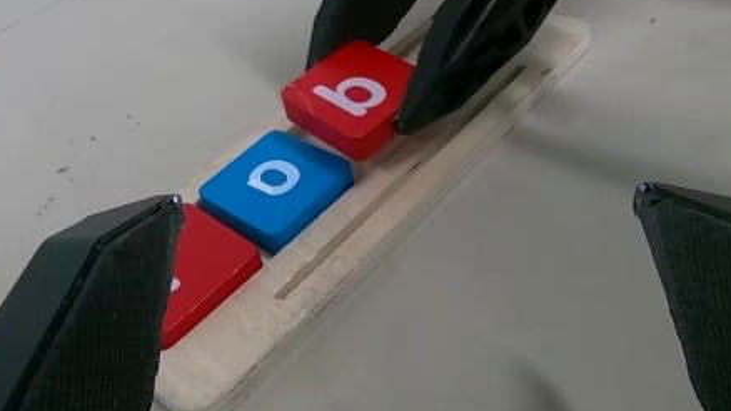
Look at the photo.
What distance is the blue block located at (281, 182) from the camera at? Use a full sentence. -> The z-distance from the camera to the blue block located at (281, 182) is 17.5 cm.
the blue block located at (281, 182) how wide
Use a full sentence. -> The span of the blue block located at (281, 182) from edge to edge is 3.2 cm.
